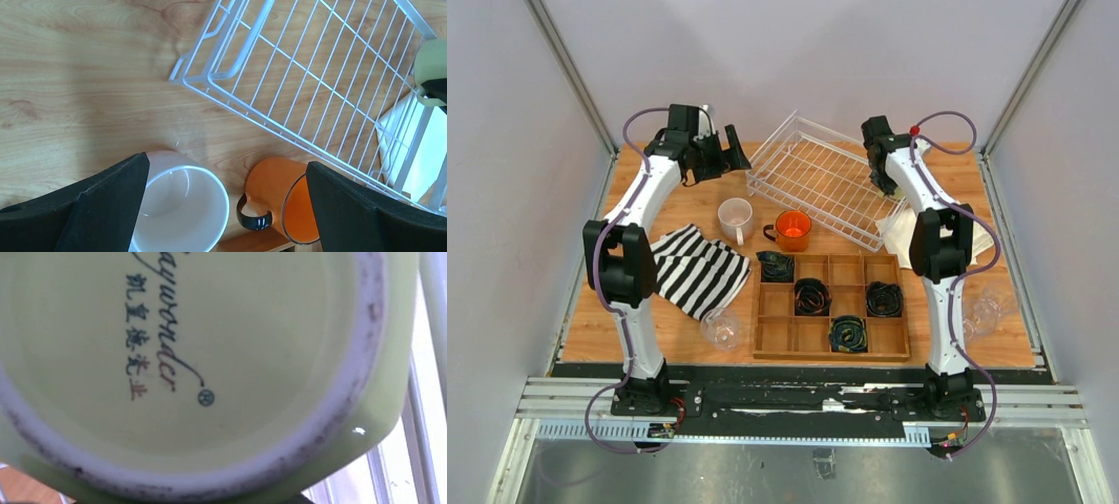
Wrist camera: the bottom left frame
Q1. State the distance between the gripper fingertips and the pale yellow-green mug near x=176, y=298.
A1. About 3.6 inches

